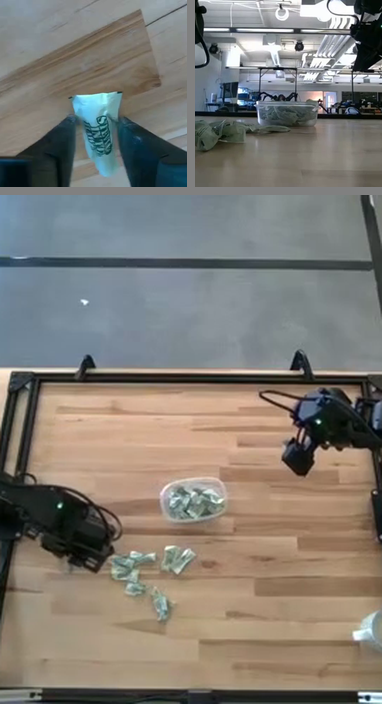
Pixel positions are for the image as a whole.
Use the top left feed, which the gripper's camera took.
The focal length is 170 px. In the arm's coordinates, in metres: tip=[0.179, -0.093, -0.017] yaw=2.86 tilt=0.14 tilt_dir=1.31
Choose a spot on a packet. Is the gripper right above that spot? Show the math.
Packet: at (96, 135)
Spot straight below the gripper: (98, 124)
Gap right in the picture ≈ -0.003 m
Gap up in the picture ≈ 0.002 m
Picture right, in the arm's axes = (cos(yaw), sin(yaw)) = (cos(2.86), sin(2.86)) = (-0.961, 0.278)
Picture up, in the arm's axes = (-sin(yaw), cos(yaw)) = (-0.278, -0.961)
Move = gap right × picture right + gap up × picture up = -0.003 × (-0.961, 0.278) + 0.002 × (-0.278, -0.961) = (0.002, -0.003) m
Target = tip + move = (0.179, -0.093) + (0.002, -0.003) = (0.181, -0.096) m
Distance to move = √(0.002² + (-0.003)²) = 0.004 m
Lined up (within 0.02 m)? 0.004 < 0.02, so yes
